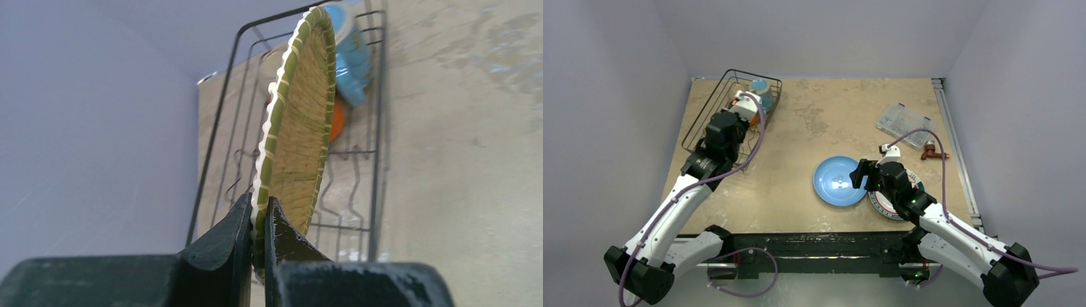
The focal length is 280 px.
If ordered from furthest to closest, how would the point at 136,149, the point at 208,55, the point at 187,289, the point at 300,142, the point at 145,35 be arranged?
1. the point at 208,55
2. the point at 145,35
3. the point at 136,149
4. the point at 300,142
5. the point at 187,289

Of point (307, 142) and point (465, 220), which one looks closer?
point (307, 142)

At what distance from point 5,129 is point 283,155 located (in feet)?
1.280

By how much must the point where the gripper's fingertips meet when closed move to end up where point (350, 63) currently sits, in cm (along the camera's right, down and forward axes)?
(10.7, -14.5, 21.9)

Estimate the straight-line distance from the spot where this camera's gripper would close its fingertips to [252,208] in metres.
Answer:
0.032

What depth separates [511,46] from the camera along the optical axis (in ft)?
1.211

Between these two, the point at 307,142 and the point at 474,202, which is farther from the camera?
the point at 474,202

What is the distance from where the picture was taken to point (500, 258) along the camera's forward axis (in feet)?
0.996

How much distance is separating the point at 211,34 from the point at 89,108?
0.285 meters

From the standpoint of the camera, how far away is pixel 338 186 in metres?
0.424

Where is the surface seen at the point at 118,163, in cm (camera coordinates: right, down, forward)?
(-26.1, 1.6, 46.1)

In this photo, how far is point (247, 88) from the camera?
0.598 m

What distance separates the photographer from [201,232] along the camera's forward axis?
53.2 centimetres

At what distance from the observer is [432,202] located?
0.354m

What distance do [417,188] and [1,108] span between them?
546 mm

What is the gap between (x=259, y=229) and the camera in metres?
0.095

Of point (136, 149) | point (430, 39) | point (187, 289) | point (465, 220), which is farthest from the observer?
point (136, 149)

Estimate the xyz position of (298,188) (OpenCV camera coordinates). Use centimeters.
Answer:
(1.5, 2.3, 18.3)

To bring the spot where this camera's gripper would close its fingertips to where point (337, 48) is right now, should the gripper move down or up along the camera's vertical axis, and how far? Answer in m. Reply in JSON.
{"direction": "up", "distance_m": 0.157}

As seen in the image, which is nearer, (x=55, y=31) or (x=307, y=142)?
(x=307, y=142)

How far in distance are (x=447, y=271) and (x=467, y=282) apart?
0.022 meters

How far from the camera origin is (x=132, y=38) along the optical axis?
0.559 metres

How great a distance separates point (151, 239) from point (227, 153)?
0.679 ft

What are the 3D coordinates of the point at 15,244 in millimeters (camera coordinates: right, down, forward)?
(-304, 106, 321)

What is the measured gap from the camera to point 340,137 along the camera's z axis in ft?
1.471

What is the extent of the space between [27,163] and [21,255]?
0.112m

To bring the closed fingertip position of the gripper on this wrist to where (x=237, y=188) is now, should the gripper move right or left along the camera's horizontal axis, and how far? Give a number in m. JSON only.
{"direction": "left", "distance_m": 0.064}
